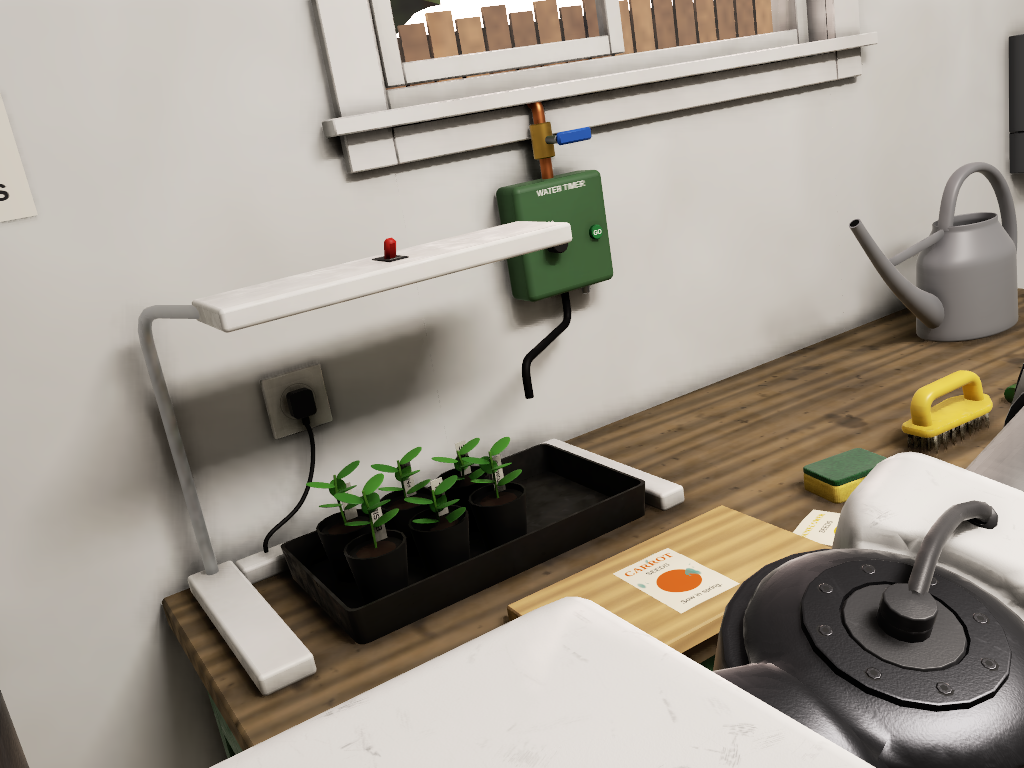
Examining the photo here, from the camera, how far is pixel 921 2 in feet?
5.908

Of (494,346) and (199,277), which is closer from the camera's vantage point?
(199,277)

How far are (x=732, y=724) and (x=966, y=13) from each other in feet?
6.800

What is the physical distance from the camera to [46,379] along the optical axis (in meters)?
1.085

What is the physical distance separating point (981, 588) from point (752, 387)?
1.337 metres

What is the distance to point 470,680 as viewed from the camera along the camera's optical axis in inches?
8.86

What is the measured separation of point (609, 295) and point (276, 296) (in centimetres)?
68.9

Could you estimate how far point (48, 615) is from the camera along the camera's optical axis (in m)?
1.129

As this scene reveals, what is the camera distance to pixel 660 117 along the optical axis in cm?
150.6

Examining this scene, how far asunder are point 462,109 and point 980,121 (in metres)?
1.283

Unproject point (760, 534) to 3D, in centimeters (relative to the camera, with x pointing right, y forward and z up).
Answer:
(28.5, 106.0, -17.3)

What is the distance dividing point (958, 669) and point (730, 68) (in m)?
1.413

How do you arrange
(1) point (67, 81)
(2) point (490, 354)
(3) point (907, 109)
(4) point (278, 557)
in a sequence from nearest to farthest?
(1) point (67, 81)
(4) point (278, 557)
(2) point (490, 354)
(3) point (907, 109)

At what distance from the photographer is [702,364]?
1646 millimetres

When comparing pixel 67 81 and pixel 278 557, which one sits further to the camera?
pixel 278 557

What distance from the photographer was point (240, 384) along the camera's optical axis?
3.966 feet

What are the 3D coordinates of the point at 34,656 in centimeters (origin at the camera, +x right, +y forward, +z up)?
(-58.4, 112.8, -33.3)

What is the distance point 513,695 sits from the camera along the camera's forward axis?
0.710 ft

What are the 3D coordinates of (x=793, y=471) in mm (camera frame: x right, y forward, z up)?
(383, 1254, -119)

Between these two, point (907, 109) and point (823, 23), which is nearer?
point (823, 23)

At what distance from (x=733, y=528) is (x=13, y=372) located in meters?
0.856

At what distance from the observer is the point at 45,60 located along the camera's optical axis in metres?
1.032

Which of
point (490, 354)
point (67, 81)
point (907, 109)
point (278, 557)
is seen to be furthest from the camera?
point (907, 109)
